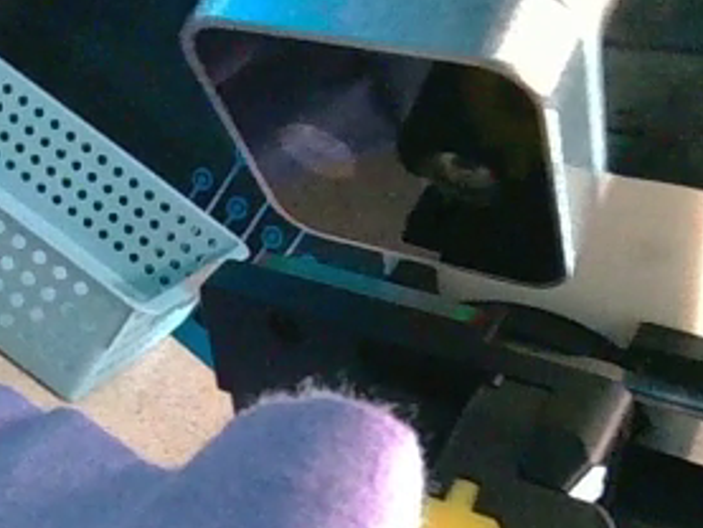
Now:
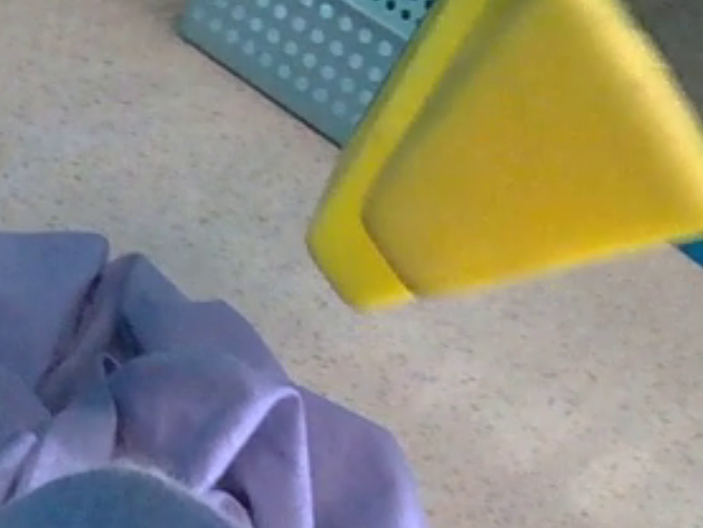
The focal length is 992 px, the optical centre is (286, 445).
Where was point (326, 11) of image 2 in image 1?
out of view
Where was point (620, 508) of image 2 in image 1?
out of view
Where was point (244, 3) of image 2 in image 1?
out of view
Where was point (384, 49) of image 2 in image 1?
out of view
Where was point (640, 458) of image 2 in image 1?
out of view
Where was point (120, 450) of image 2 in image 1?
out of view
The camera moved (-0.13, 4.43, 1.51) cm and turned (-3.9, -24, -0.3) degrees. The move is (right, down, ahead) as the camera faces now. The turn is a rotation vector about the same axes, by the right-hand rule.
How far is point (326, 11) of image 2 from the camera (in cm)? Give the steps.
In image 1: out of view, so can't triangulate
Depth by eye ~ 57.3 cm
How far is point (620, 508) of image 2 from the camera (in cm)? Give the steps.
In image 1: out of view, so can't triangulate
Depth by eye ~ 45.5 cm
